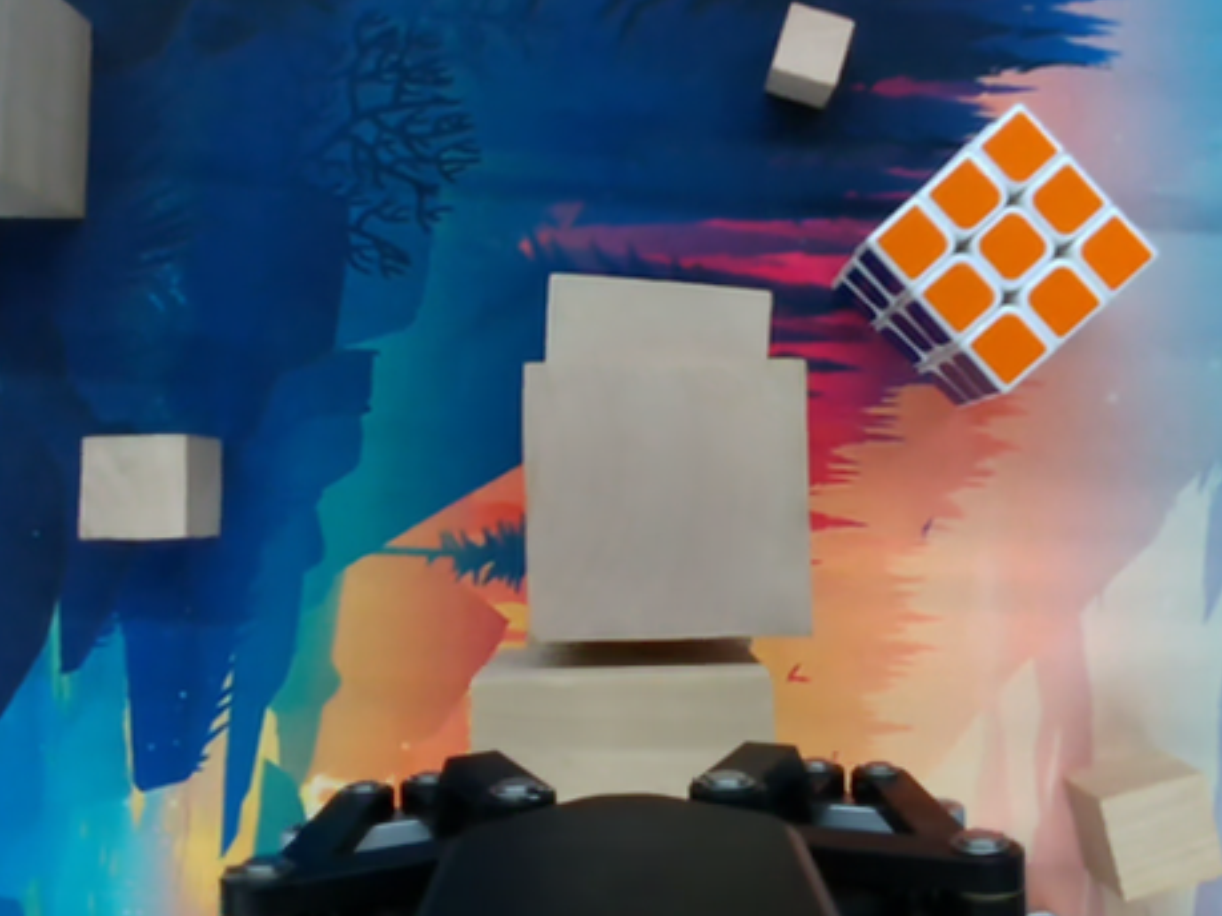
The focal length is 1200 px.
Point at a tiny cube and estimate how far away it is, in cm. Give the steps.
Pixel: (1138, 797)
Edges: (1081, 841), (1213, 808)
Apparent size = sqrt((1213 - 1081)^2 + (841 - 808)^2) = 136 px
True size ≈ 3.7 cm
Depth = focal length * true size / apparent size = 1200 * 3.7 / 136 = 32.6 cm
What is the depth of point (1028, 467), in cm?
37.0
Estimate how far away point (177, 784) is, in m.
0.36
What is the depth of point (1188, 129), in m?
0.37
